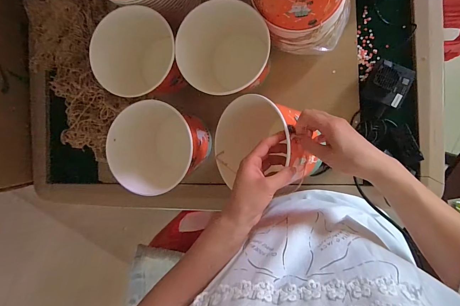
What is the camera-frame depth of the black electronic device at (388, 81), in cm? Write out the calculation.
Edges: (396, 63), (380, 104)
Actual span across the view: about 8.4 cm
Apparent span = sqrt((396 - 380)^2 + (104 - 63)^2) = 44 px
Focal length: about 270 px
Distance = focal length * actual span / apparent span = 270 * 8.4 / 44 = 51.5 cm
